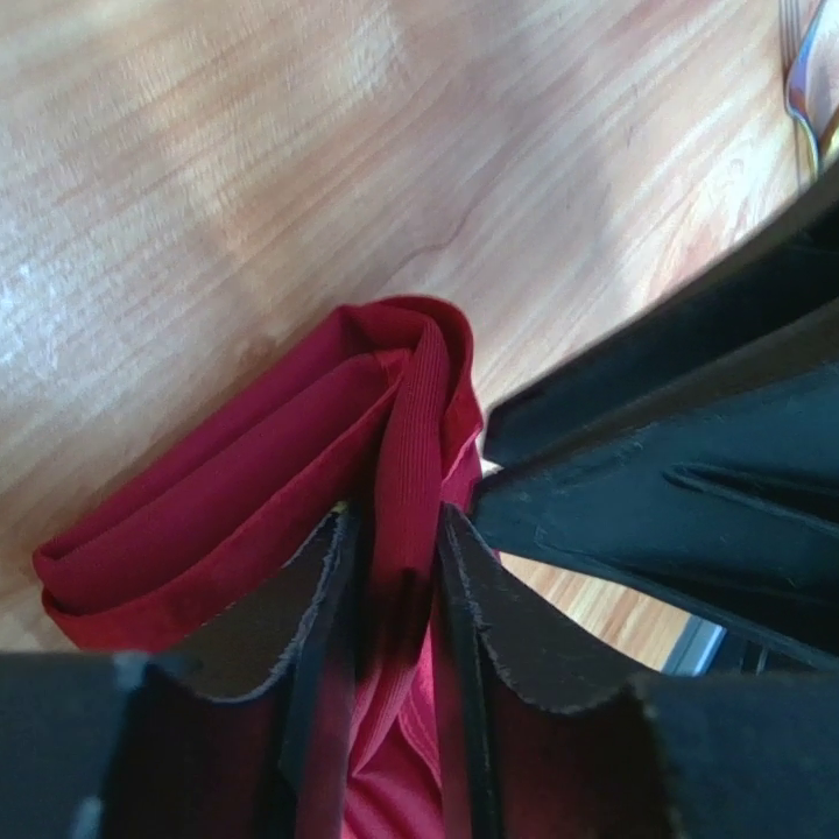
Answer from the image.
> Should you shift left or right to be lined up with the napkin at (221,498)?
left
